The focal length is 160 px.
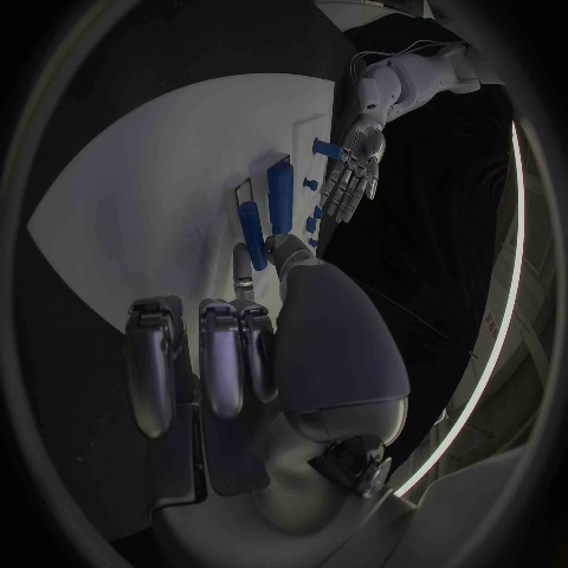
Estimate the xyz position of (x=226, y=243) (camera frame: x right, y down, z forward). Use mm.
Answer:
(-54, -33, 153)

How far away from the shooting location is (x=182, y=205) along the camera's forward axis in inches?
3.82

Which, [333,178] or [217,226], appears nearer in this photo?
[217,226]

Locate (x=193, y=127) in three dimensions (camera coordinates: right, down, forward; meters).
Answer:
(-0.058, -0.084, 0.078)

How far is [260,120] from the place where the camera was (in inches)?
4.86

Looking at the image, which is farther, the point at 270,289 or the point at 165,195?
the point at 270,289

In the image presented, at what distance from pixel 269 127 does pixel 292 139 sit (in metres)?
0.049

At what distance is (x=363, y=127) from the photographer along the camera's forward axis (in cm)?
24.9

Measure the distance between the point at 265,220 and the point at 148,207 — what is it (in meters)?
0.131

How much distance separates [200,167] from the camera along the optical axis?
0.097 metres

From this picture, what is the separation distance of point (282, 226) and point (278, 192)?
0.103 ft

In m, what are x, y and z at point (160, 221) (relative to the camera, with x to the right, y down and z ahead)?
(-0.081, -0.033, 0.087)

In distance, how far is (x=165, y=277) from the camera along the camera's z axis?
0.106 meters

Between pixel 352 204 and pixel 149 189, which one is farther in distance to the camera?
pixel 352 204

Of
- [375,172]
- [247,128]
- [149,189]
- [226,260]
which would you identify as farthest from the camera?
[375,172]

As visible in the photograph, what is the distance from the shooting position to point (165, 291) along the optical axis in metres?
0.110

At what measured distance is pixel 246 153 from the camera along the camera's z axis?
0.127 m

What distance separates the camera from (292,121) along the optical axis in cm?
15.9

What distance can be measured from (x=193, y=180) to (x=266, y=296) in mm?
213

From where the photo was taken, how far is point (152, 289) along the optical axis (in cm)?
9.8

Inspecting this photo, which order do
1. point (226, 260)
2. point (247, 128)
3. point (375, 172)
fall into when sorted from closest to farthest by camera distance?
point (247, 128) < point (226, 260) < point (375, 172)

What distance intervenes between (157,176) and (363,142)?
0.359 metres

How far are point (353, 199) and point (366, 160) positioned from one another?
0.072m
